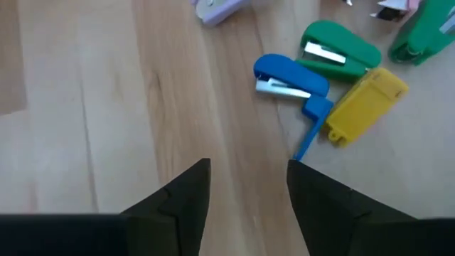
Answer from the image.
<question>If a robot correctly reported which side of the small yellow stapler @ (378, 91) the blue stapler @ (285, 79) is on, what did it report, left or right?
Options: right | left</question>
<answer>left</answer>
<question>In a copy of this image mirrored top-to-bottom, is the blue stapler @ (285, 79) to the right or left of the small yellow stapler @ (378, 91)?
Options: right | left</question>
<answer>left</answer>
